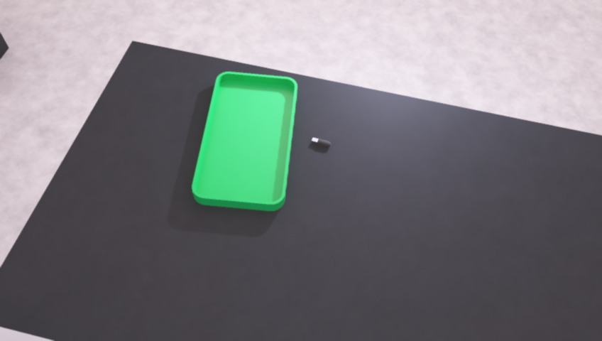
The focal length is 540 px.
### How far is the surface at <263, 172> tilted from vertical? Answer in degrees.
90

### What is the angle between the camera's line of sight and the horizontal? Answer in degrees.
56

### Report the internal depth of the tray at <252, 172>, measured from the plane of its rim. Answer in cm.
2.0

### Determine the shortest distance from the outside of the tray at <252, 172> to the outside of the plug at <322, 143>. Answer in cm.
4.2

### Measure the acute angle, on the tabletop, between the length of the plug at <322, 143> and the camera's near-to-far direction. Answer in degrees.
77

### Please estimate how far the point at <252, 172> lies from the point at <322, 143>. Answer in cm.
16.0

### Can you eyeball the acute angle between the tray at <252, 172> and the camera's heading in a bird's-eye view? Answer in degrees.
1

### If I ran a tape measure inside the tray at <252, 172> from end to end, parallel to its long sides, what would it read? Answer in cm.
31.7

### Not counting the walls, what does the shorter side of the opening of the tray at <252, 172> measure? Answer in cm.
16.8

